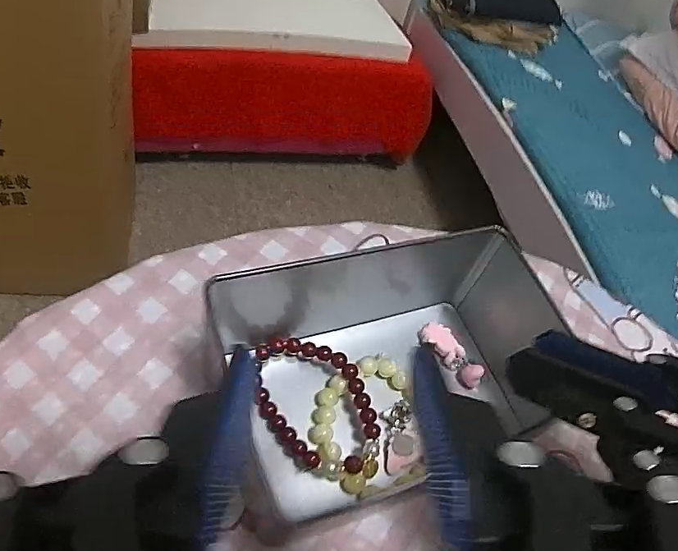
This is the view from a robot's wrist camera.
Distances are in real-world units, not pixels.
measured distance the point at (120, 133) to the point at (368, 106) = 64.1 cm
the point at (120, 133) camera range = 85.4 cm
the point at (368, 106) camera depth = 124.1 cm
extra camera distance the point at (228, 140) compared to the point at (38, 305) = 26.4 cm
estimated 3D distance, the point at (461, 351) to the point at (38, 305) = 99.7 cm
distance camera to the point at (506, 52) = 120.7 cm
